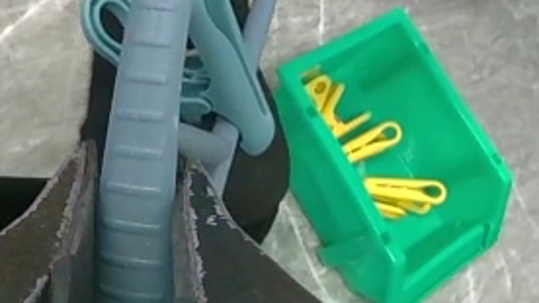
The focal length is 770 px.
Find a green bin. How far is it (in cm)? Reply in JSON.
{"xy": [393, 260], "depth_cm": 46.2}
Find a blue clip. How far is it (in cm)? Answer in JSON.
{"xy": [219, 81], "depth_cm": 17.5}
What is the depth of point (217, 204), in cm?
11.6
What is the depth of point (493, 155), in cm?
51.6
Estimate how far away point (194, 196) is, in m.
0.118
